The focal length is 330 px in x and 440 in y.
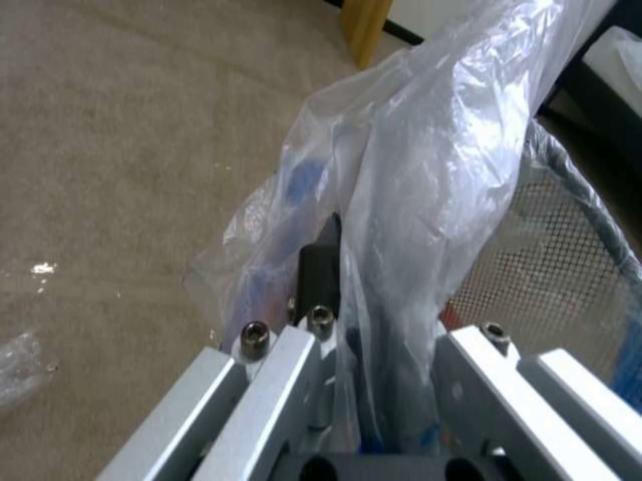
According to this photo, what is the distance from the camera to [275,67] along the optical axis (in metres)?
1.070

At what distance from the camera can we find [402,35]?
1.740 meters

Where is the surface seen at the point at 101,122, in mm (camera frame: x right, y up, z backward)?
(-451, 178, -669)

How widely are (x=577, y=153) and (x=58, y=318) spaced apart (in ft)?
8.220

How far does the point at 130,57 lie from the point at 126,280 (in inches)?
19.85

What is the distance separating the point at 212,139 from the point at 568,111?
234.5cm

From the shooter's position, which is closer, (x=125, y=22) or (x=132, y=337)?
(x=132, y=337)

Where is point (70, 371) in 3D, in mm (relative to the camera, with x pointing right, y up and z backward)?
(-337, -136, -436)

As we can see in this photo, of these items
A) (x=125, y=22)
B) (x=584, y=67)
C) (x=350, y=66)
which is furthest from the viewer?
(x=584, y=67)

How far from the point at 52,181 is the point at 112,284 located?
0.633 feet

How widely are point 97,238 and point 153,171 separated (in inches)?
6.28

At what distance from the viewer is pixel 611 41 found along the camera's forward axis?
1880 millimetres

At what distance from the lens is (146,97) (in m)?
0.757

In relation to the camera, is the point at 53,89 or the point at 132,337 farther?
the point at 53,89

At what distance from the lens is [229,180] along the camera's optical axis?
0.732 m

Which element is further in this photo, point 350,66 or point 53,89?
point 350,66

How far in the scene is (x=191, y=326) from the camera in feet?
1.748

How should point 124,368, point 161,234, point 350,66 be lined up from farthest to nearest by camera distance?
1. point 350,66
2. point 161,234
3. point 124,368

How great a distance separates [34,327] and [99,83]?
0.456 m

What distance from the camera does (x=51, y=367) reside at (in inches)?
16.37

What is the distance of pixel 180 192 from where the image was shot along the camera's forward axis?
25.99 inches

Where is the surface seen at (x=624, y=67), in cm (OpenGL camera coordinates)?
(168.6, 70.3, -179.9)

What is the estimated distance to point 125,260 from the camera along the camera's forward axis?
1.777 ft
